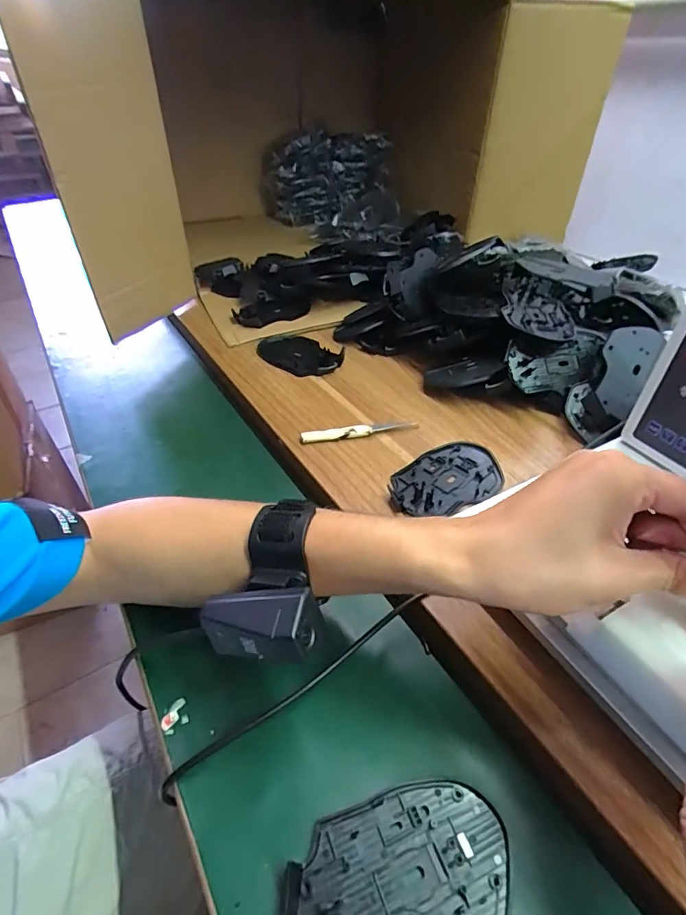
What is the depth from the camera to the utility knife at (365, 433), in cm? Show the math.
Opposite edges: (299, 440), (417, 424)
True span parallel to the image plane ≈ 12.0 cm
Apparent span = sqrt((417 - 299)^2 + (440 - 424)^2) = 119 px
Focal length ≈ 470 px
Distance from the camera = focal length * true span / apparent span = 470 * 12.0 / 119 = 47.4 cm
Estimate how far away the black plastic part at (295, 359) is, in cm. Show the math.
Opposite edges: (257, 343), (340, 367)
True span parallel to the image plane ≈ 10.8 cm
Apparent span = sqrt((340 - 257)^2 + (367 - 343)^2) = 86 px
Distance from the camera = focal length * true span / apparent span = 470 * 10.8 / 86 = 59.0 cm
